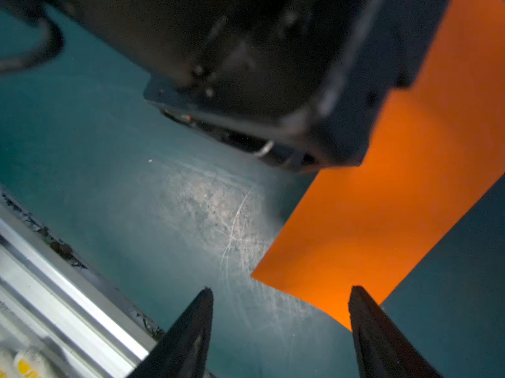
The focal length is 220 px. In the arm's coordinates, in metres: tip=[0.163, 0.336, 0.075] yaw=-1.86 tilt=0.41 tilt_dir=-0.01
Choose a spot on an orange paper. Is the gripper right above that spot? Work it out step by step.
Orange paper: pixel (499, 80)
Going straight down, the gripper lands at: (283, 245)
Error right in the image: about 0.136 m
Error up in the image: about 0.104 m
Image right, in the arm's axes = (cos(yaw), sin(yaw)) = (cos(-1.86), sin(-1.86)) = (-0.285, -0.958)
Image up, in the arm's axes = (-sin(yaw), cos(yaw)) = (0.958, -0.285)
Move = error right * image right + error up * image up = 0.136 * (-0.285, -0.958) + 0.104 * (0.958, -0.285) = (0.061, -0.160) m
Goal = tip + move = (0.163, 0.336) + (0.061, -0.160) = (0.224, 0.176) m
Distance to move = sqrt(0.061^2 + (-0.160)^2) = 0.171 m
Lined up (within 0.02 m)? 0.171 >= 0.02, so no
